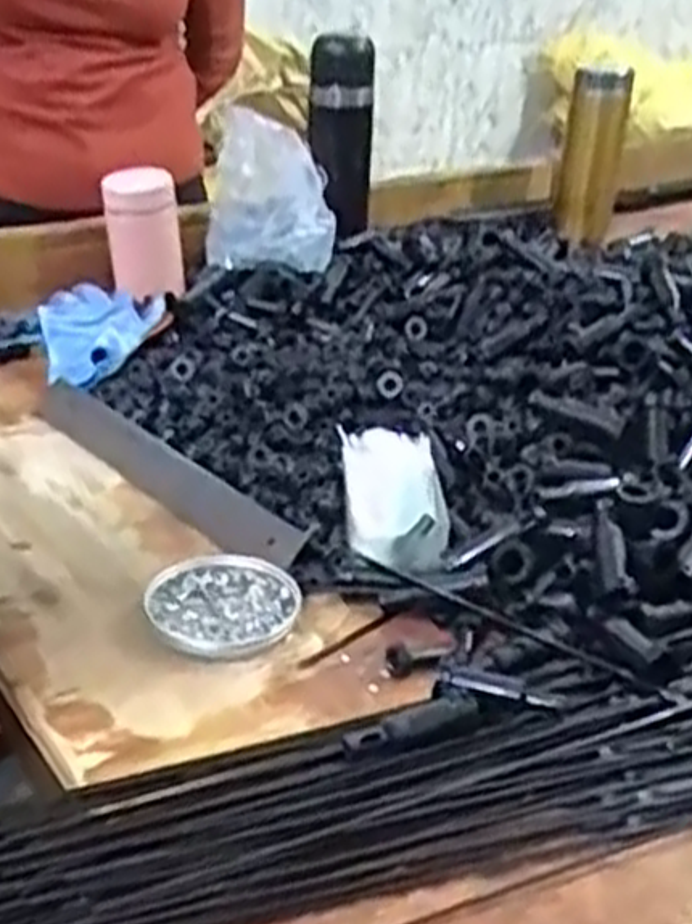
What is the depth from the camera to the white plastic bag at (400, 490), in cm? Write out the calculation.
Edges: (393, 431), (393, 570)
Physical size across the line of sight ~ 9.2 cm
Size in the image = 570 - 431 = 139 px
Focal length ~ 1170 px
Depth = focal length * physical size / size in the image = 1170 * 9.2 / 139 = 77.4 cm
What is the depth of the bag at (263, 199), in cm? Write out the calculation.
Edges: (247, 107), (247, 269)
Physical size across the line of sight ~ 16.0 cm
Size in the image = 269 - 107 = 162 px
Depth = focal length * physical size / size in the image = 1170 * 16.0 / 162 = 115.6 cm
